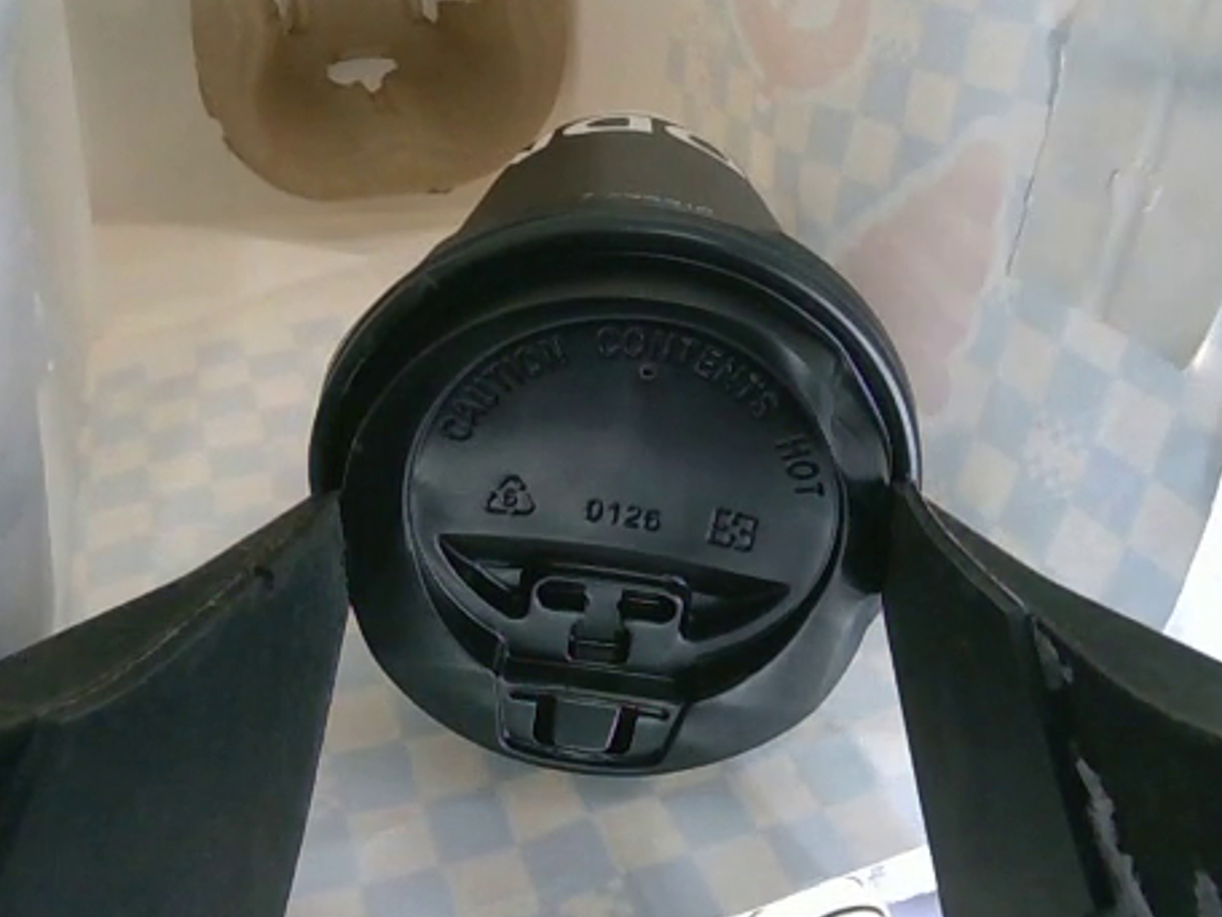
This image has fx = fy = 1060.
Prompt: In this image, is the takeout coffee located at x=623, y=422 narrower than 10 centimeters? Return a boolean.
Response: true

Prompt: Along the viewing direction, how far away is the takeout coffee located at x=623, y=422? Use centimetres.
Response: 13.7 centimeters

